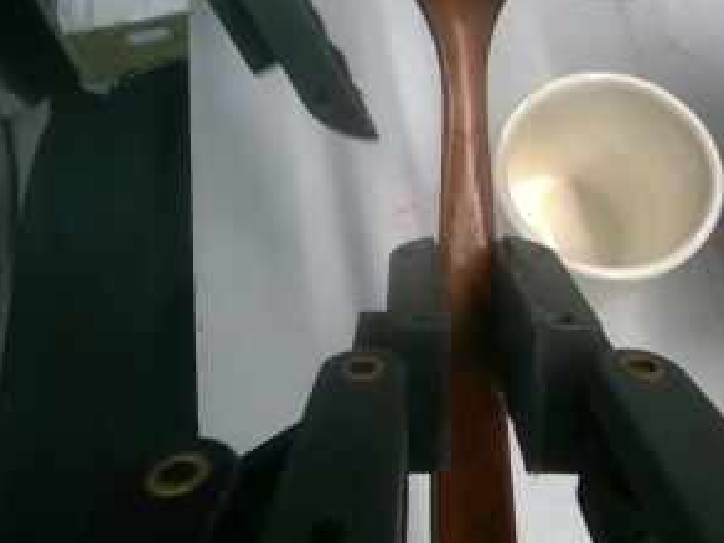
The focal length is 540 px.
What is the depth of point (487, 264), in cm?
9.4
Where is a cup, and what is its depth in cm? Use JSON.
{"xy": [608, 177], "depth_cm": 19.6}
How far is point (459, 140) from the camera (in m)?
0.094
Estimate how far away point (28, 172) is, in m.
0.315
